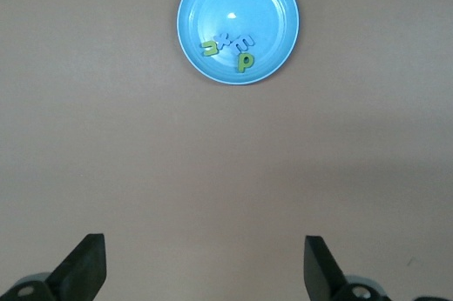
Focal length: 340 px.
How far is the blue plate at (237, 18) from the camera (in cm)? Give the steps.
True span: about 19.8 cm
Edge pixels: (177, 22), (298, 22)
Span in the image = 298 - 177 = 121 px
Distance from the camera = focal length * true span / span in the image = 340 * 19.8 / 121 = 55.6 cm
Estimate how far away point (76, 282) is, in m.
0.122
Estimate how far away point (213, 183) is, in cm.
61.2
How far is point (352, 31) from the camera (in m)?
0.567
